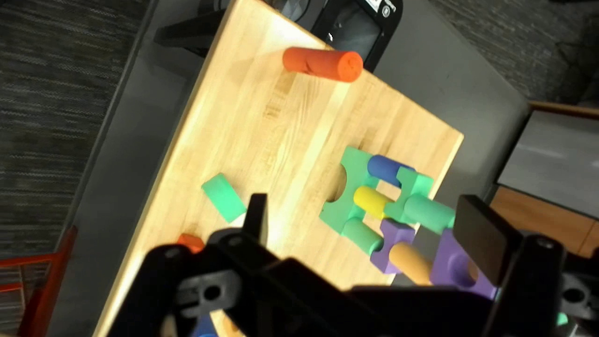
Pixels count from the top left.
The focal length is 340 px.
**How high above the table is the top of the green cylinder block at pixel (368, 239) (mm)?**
155 mm

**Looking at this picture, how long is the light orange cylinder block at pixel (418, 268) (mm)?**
67 mm

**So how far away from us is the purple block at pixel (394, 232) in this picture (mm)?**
509 mm

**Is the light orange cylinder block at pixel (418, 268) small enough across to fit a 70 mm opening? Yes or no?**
yes

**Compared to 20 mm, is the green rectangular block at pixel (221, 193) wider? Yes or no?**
yes

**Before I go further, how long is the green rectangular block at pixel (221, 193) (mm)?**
72 mm

